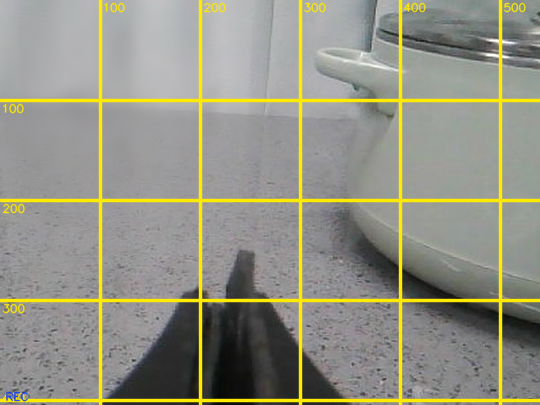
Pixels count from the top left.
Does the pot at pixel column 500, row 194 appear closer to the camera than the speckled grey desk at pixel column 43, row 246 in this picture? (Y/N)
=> Y
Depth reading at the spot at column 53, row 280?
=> 35.0 centimeters
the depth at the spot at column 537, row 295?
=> 31.5 centimeters
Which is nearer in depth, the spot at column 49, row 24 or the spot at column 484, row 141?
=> the spot at column 484, row 141
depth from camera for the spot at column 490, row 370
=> 30.5 centimeters
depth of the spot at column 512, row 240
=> 31.3 centimeters
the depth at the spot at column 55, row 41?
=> 72.9 centimeters
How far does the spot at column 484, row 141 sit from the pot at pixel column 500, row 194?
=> 2.5 centimeters
